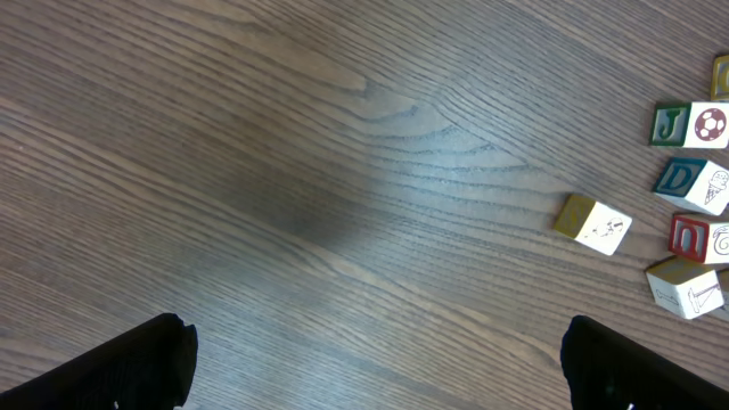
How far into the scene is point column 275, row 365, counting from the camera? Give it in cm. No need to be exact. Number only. 29
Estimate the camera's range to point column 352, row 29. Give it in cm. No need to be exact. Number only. 25
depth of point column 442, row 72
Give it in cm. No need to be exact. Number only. 26
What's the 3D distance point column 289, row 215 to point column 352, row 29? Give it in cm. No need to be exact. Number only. 14
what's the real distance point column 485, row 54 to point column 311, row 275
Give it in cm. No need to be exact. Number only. 20
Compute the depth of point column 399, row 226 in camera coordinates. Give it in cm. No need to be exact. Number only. 28
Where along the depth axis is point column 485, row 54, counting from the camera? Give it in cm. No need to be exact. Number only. 26
